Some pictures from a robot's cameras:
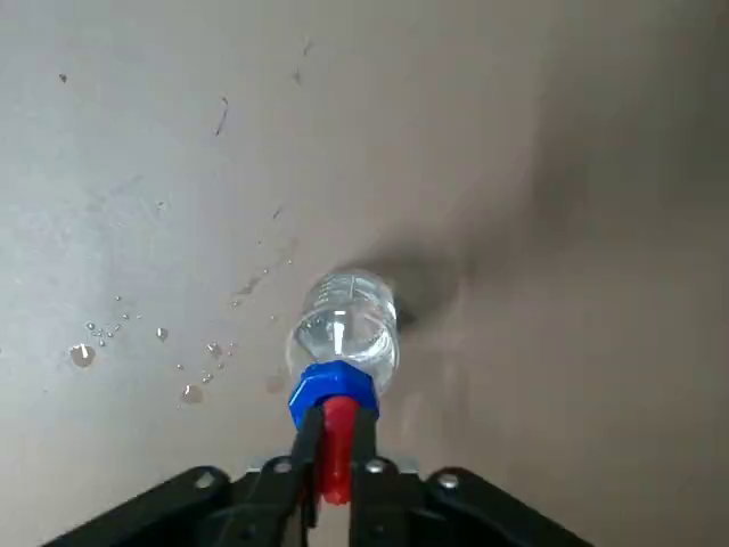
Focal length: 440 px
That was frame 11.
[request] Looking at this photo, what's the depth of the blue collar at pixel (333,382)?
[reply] ~168 millimetres.
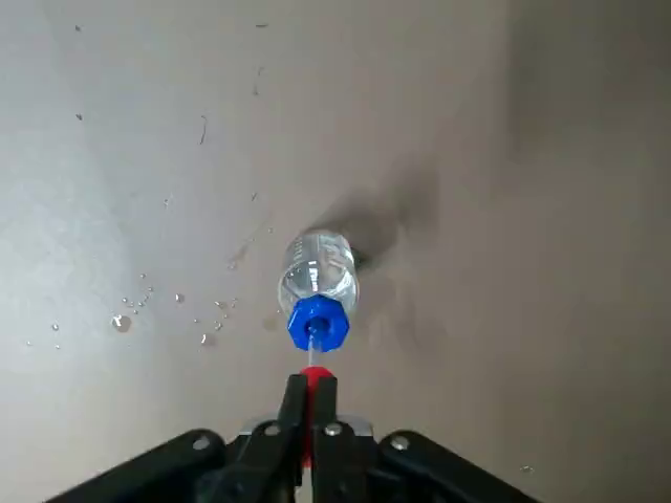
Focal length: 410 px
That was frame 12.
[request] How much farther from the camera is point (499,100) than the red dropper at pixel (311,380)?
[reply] ~156 millimetres.
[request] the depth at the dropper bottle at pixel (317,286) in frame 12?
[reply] ~257 millimetres.
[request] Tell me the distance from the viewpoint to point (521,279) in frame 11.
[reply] ~268 millimetres.
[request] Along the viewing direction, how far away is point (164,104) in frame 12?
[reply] ~284 millimetres.
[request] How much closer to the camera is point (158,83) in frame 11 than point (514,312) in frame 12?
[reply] 134 millimetres.
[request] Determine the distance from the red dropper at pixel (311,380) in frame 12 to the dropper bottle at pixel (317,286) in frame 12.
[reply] ~118 millimetres.
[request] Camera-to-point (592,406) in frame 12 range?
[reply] ~417 millimetres.
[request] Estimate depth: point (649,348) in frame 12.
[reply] ~394 millimetres.
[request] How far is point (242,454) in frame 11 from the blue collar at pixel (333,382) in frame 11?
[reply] ~183 millimetres.
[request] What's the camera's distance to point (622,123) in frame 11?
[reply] ~239 millimetres.
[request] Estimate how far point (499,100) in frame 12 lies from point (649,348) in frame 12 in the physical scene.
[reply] ~294 millimetres.
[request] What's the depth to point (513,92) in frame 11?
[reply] ~235 millimetres.
